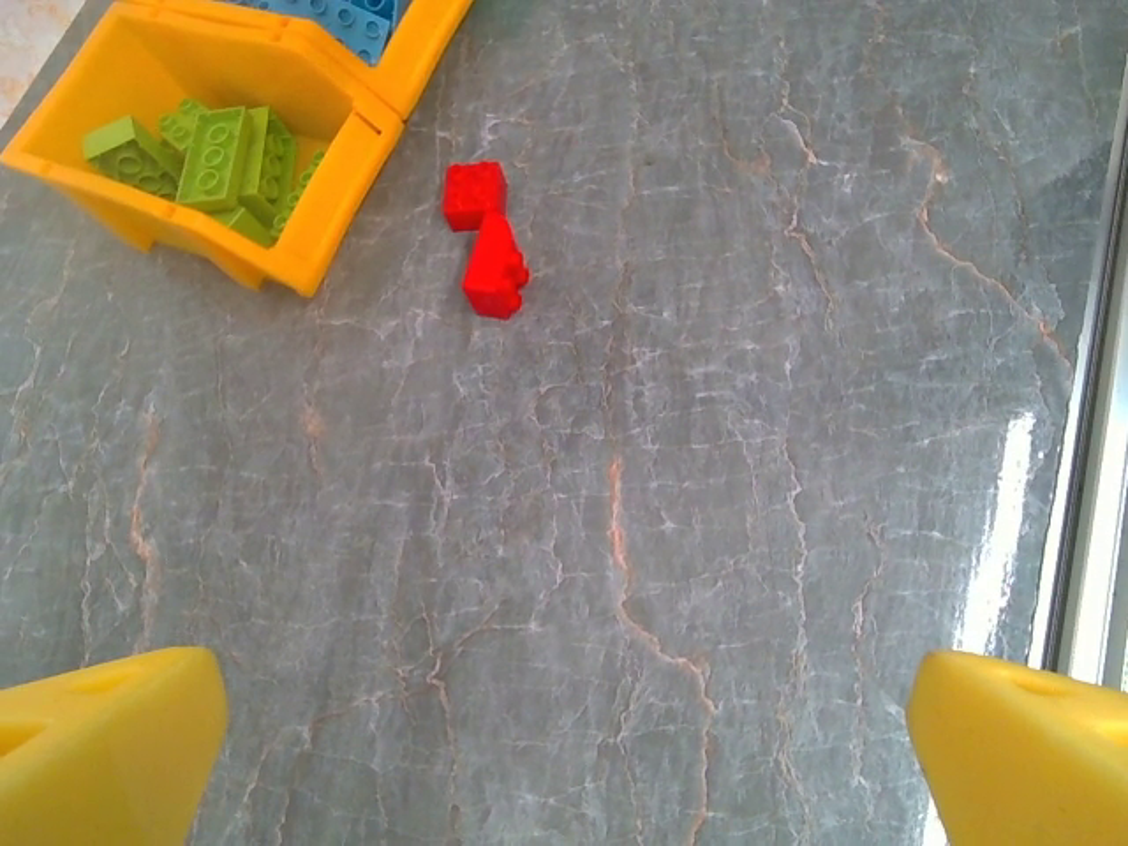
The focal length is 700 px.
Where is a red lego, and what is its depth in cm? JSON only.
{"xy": [476, 185], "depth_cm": 38.7}
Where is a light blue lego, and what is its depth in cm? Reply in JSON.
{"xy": [362, 30], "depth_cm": 40.3}
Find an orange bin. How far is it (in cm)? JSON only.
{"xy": [154, 53], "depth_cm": 41.8}
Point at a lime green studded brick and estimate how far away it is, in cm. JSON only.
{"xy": [208, 180], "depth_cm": 39.0}
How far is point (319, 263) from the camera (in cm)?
37.7
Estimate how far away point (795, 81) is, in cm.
39.7
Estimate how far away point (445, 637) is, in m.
0.330
